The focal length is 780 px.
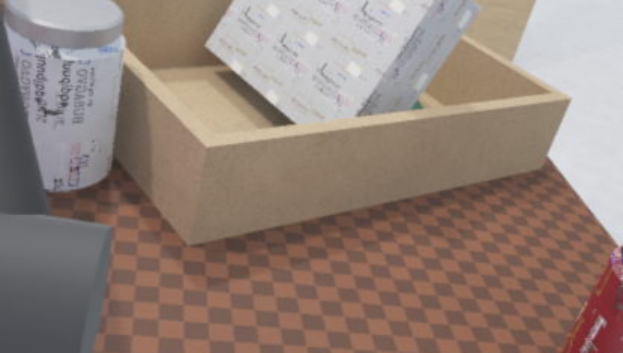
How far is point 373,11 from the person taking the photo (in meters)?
0.61

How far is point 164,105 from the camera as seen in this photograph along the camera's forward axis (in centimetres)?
51.2

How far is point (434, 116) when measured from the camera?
1.957 ft

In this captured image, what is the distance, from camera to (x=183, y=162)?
502mm

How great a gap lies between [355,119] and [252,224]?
0.10 metres

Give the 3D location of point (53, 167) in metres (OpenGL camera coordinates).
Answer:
(-0.168, 0.006, -0.512)

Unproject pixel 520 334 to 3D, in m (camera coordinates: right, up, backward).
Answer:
(0.137, -0.104, -0.513)

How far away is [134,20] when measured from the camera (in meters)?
0.69

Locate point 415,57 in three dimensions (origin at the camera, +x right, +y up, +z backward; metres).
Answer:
(0.080, 0.091, -0.602)

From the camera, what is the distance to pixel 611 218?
2.38m

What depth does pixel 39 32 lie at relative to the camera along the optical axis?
0.47 meters

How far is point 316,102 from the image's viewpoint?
626 millimetres

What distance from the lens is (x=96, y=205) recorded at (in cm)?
52.8
